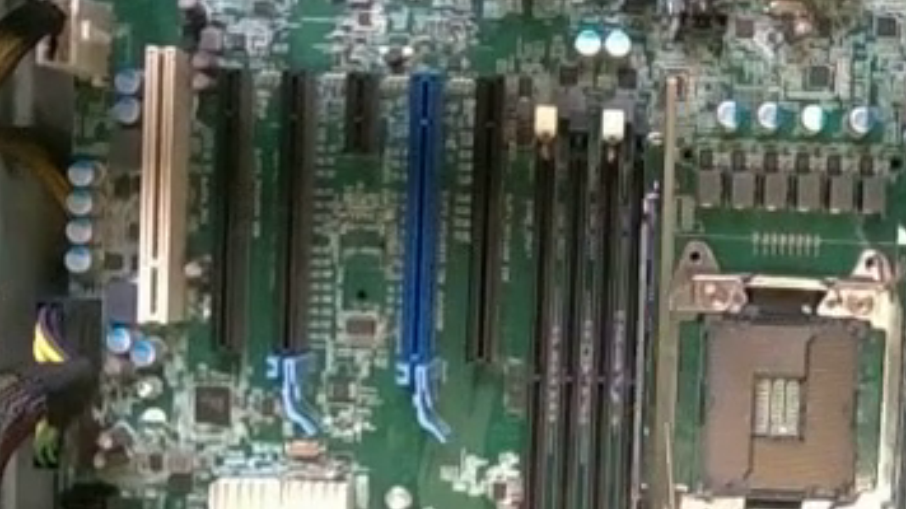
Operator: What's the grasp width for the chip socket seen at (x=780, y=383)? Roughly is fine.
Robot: roughly 5cm
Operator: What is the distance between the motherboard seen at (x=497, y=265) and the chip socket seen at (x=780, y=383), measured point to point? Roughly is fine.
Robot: roughly 10cm
